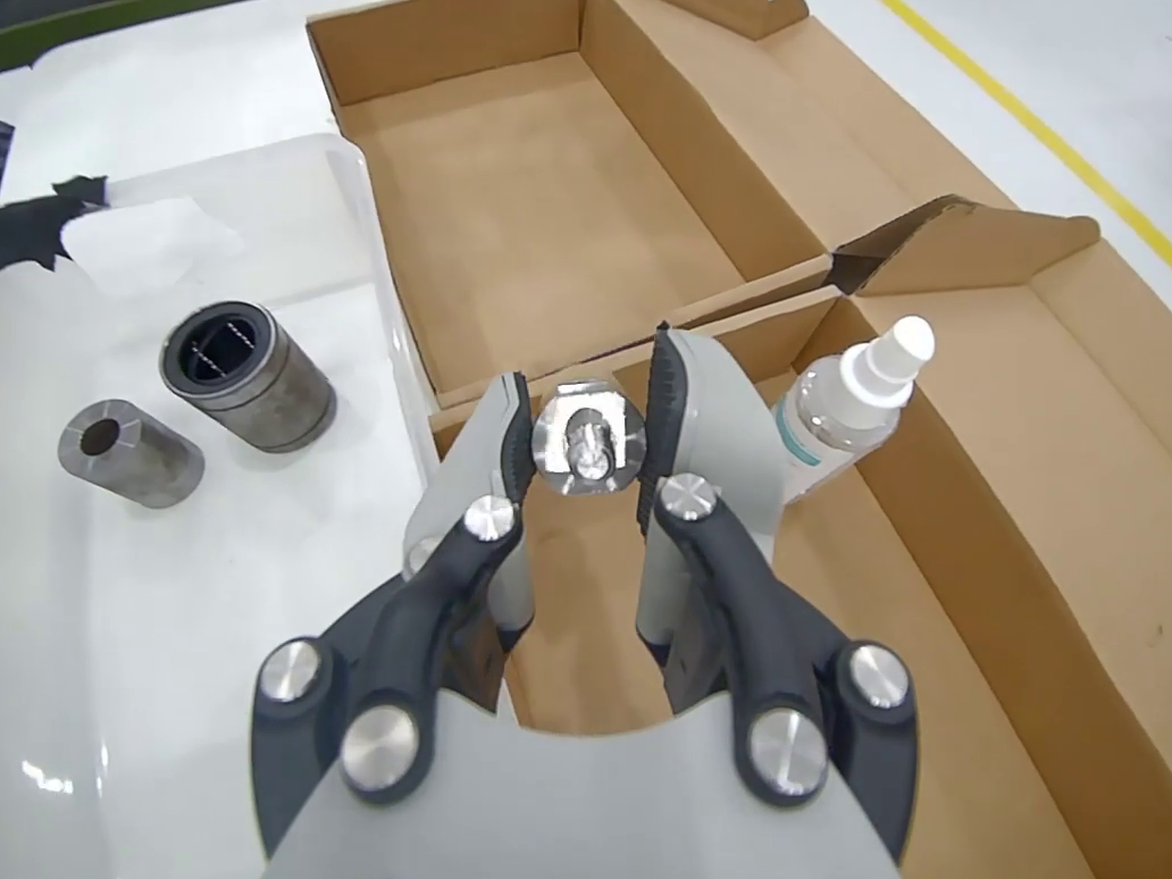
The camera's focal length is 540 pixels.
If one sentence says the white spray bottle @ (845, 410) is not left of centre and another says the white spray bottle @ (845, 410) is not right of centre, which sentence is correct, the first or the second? the first
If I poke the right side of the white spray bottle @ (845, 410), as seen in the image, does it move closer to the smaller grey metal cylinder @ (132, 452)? yes
